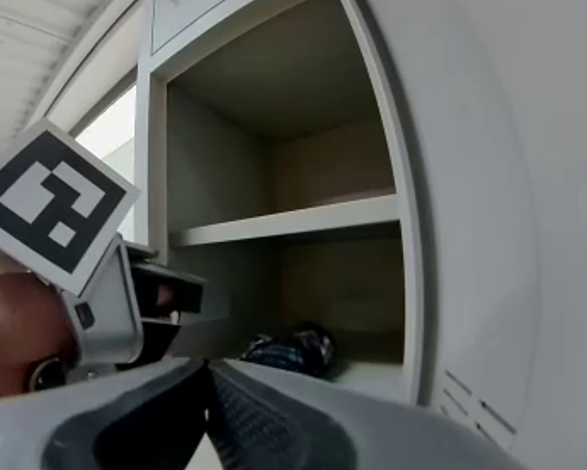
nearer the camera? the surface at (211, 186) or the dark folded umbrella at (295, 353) The dark folded umbrella at (295, 353)
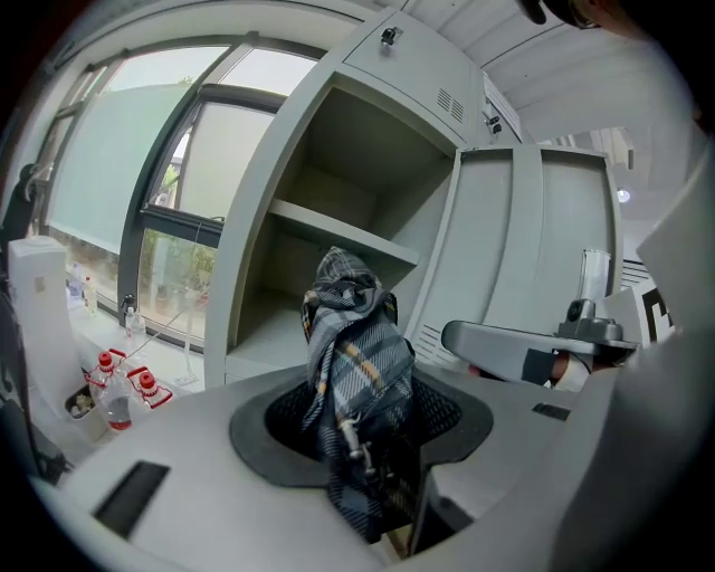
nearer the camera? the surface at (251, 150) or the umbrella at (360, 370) The umbrella at (360, 370)
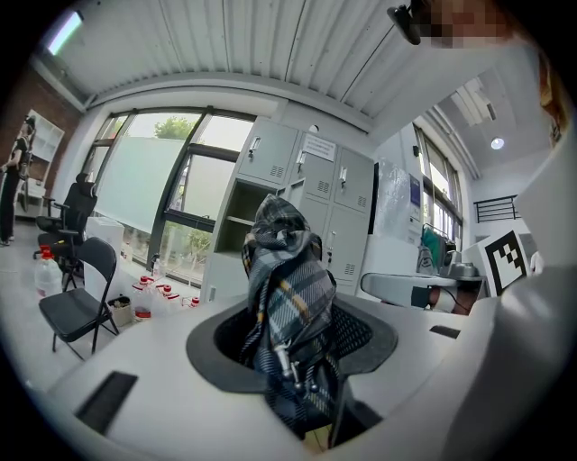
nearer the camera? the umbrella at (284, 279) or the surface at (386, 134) The umbrella at (284, 279)
